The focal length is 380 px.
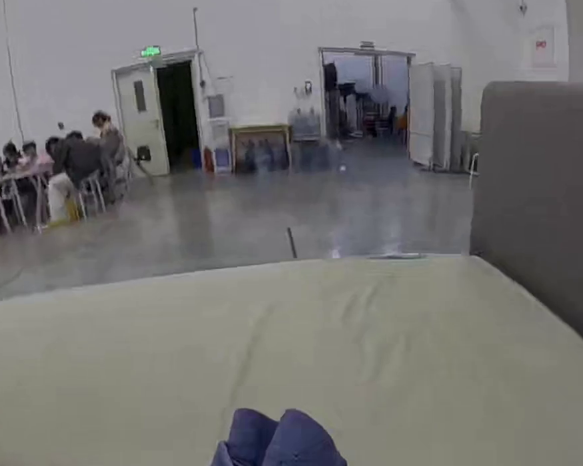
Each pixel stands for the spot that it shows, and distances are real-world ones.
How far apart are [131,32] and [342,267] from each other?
6.772 m

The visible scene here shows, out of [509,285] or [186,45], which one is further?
[186,45]

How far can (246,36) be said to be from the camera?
6.219 meters

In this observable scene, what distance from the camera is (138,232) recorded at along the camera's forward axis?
3.482 meters

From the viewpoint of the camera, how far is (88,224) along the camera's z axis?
158.34 inches

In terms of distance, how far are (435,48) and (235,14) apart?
3.624m

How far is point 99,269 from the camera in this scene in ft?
8.399

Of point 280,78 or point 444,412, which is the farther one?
point 280,78

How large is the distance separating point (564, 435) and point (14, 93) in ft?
26.873

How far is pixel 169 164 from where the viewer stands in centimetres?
678.5

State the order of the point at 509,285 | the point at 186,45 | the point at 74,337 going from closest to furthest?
the point at 74,337 < the point at 509,285 < the point at 186,45

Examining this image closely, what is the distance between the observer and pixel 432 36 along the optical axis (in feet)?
21.481

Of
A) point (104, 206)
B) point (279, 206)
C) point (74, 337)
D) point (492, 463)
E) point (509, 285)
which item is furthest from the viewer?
point (104, 206)

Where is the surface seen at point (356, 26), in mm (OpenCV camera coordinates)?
(1194, -3819, 6393)

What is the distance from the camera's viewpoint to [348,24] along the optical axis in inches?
250.88

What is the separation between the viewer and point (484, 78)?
22.462 feet

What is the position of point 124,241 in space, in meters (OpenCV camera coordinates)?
(-1.486, 0.019, 3.222)

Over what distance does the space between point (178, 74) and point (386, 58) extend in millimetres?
3816

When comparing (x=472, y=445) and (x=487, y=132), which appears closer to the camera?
(x=472, y=445)

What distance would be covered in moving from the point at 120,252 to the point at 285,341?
8.698 ft

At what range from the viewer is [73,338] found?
26.87 inches

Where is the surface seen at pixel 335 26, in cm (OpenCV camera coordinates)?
(82.5, -378.2, 635.1)

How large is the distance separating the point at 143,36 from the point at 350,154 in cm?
439.1
